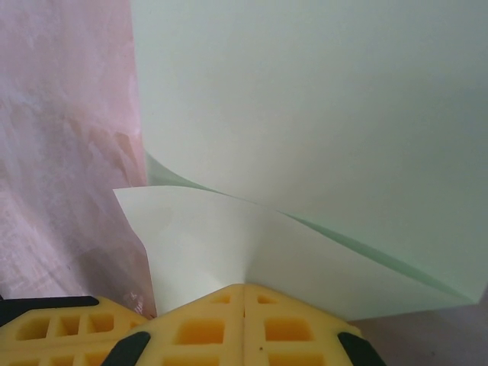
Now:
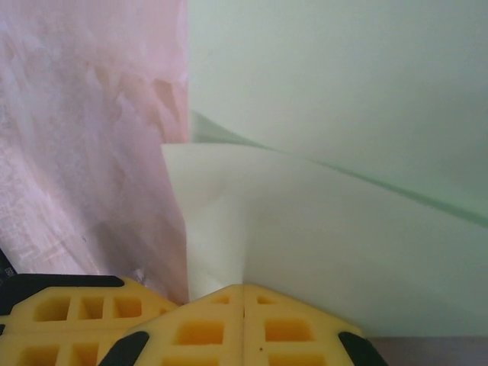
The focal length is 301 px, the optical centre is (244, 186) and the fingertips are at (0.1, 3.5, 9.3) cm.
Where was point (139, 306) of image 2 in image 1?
[112, 322]
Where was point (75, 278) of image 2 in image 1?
[53, 300]
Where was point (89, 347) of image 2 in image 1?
[66, 359]
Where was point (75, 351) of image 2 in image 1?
[53, 363]
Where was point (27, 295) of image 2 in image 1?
[10, 318]
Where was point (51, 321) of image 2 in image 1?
[32, 339]
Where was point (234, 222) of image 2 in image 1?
[184, 246]
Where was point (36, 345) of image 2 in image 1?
[18, 360]
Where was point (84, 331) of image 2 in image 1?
[61, 346]
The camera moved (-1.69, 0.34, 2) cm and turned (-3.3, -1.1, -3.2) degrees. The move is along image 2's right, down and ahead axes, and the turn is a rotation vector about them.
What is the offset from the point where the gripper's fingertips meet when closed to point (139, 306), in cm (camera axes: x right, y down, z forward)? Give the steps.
In image 1: (112, 322)
Lens distortion: small
Corrected for the turn = (112, 322) rotated by (3.3, 1.1, 3.2) degrees = (115, 294)
Parallax in x = 115 - 139 = -24 px
Pixels from centre = 115 - 244 = -129 px
Depth = (focal length × move right - pixels from centre × move ahead) / parallax = (301 × (-1.69) - (-129) × 2) / (-24) = (-508.69 - (-258)) / (-24) = -250.69 / (-24) = 10.4 cm
Right of the camera = (x - centre x) × depth / focal length = (139 - 244) × 10.4 / 301 = -3.6 cm
Down from the camera = (y - centre y) × depth / focal length = (306 - 186) × 10.4 / 301 = 4.1 cm
Offset = (right, down, depth) - fingertips = (-3.6, 4.1, 10.4) - (0.1, 3.5, 9.3) = (-3.7, 0.6, 1.1) cm
Would the fingertips close on that exact spot? maybe
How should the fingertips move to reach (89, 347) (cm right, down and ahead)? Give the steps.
In image 1: (66, 359)
Lens distortion: small
Corrected for the turn = (66, 359) rotated by (3.3, 1.1, 3.2) degrees = (70, 325)
Parallax in y = 325 - 347 = -22 px
Pixels from centre = 325 - 186 = 139 px
Depth = (focal length × move down - pixels from centre × move ahead) / parallax = (301 × 0.34 - 139 × 2) / (-22) = (102.34 - 278) / (-22) = -175.66 / (-22) = 8.0 cm
Right of the camera = (x - centre x) × depth / focal length = (89 - 244) × 8.0 / 301 = -4.1 cm
Down from the camera = (y - centre y) × depth / focal length = (347 - 186) × 8.0 / 301 = 4.3 cm
Offset = (right, down, depth) - fingertips = (-4.1, 4.3, 8.0) - (0.1, 3.5, 9.3) = (-4.2, 0.8, -1.3) cm
Would the fingertips close on that exact spot? maybe
